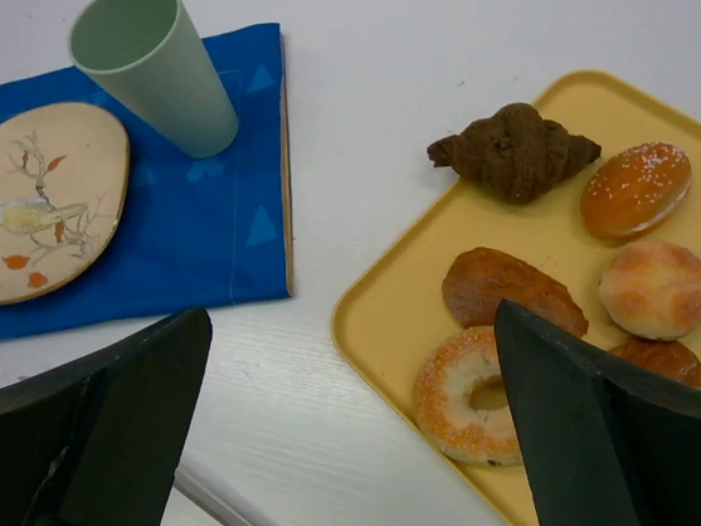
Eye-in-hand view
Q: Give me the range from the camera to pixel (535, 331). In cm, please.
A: Around 11.7 cm
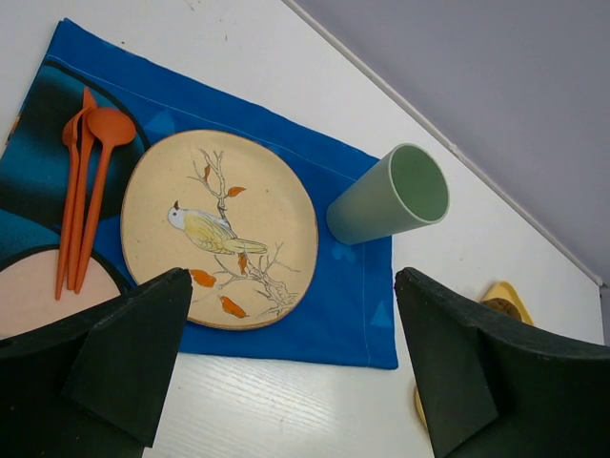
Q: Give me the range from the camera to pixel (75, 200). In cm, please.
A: Around 31.1 cm
